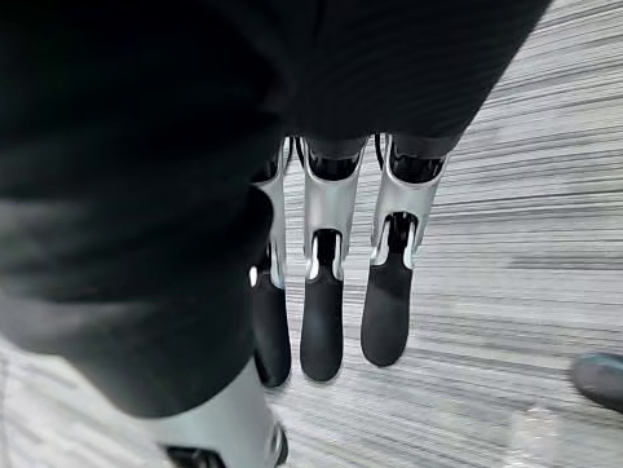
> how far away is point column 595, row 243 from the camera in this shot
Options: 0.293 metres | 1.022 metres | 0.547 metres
0.547 metres
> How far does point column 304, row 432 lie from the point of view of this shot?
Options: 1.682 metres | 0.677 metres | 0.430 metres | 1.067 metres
0.677 metres
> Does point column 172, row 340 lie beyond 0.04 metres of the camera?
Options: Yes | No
Yes
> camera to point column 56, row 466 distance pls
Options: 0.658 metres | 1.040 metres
1.040 metres
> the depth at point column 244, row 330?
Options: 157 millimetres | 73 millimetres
73 millimetres
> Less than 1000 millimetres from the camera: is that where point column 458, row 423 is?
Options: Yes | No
Yes
